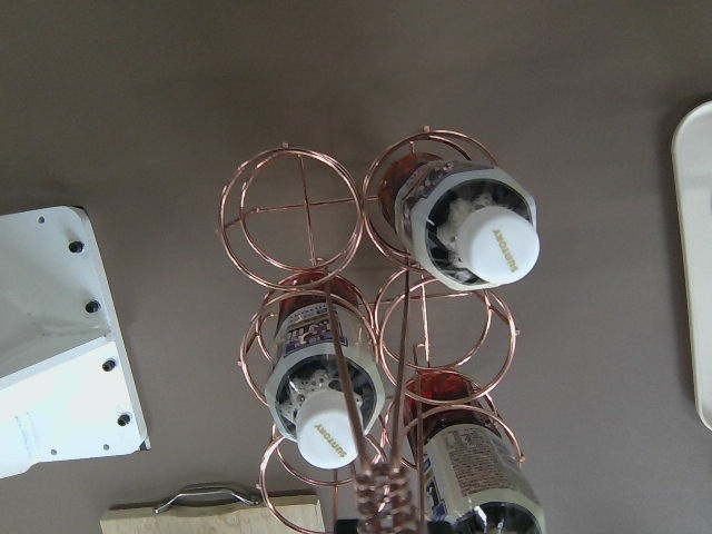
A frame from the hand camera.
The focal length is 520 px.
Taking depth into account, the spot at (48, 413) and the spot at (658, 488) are 64 cm apart.
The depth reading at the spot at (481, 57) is 44 cm.
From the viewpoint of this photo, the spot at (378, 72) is 45 cm away.
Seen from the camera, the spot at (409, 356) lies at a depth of 51 cm.
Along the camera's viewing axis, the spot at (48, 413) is 55 cm out.
